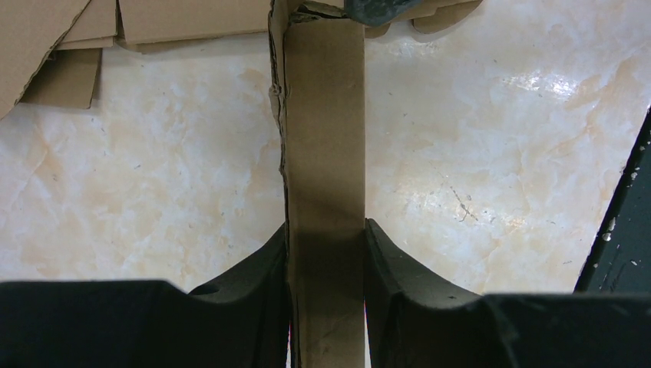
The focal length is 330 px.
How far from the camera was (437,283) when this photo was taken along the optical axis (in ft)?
0.266

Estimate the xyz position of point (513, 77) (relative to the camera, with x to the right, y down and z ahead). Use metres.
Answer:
(0.129, -0.075, 0.233)

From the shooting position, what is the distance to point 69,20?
0.237 metres

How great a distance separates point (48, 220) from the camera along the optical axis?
30.0 cm

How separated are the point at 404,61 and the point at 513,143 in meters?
0.098

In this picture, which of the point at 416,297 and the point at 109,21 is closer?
the point at 416,297

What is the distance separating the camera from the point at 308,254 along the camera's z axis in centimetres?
12.6

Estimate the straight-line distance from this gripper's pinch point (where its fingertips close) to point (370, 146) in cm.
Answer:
11.8

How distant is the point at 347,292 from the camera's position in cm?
12.9

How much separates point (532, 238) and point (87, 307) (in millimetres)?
275

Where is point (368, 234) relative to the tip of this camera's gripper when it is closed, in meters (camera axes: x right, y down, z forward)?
(0.014, 0.000, -0.024)

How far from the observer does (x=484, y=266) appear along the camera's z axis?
0.826 feet

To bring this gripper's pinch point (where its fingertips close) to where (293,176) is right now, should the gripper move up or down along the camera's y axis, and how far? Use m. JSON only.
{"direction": "up", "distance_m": 0.022}

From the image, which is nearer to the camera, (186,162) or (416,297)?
(416,297)

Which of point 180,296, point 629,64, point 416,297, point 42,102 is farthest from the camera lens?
point 42,102

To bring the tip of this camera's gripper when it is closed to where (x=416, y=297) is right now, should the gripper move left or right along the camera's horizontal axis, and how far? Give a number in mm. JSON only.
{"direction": "right", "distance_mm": 17}

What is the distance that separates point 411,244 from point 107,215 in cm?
26.3

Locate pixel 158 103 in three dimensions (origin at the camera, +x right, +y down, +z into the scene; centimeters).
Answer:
(-14.2, -6.6, 27.2)

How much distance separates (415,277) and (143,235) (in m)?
0.276

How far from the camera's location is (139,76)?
10.67 inches

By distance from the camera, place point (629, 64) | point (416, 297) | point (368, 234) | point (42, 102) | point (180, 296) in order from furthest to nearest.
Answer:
point (42, 102) → point (629, 64) → point (368, 234) → point (416, 297) → point (180, 296)

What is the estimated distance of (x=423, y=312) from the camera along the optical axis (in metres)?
0.045

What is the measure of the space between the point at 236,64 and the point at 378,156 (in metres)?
0.132

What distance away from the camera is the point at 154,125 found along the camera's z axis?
0.274 m

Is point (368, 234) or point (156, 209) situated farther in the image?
point (156, 209)

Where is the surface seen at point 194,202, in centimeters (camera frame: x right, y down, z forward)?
(-11.5, 1.5, 27.8)
